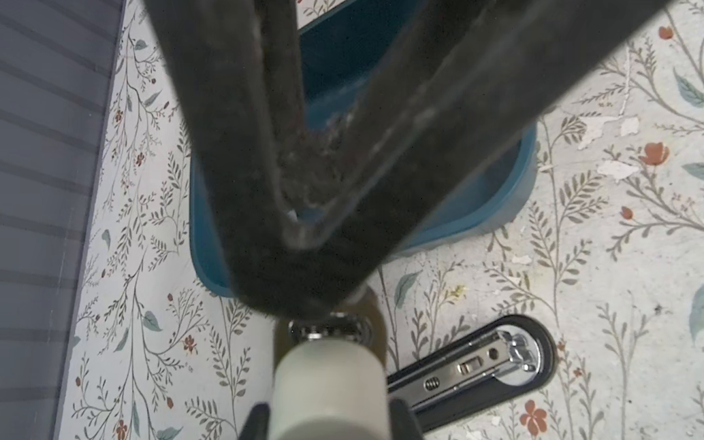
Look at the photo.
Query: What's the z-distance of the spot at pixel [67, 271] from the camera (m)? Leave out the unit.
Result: 0.553
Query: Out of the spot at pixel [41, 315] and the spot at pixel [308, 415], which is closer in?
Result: spot at pixel [308, 415]
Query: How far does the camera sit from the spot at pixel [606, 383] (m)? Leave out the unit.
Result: 0.243
